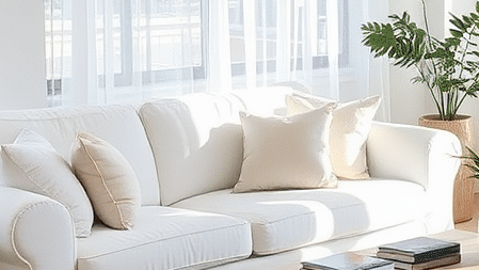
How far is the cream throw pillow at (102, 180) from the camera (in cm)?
509.0
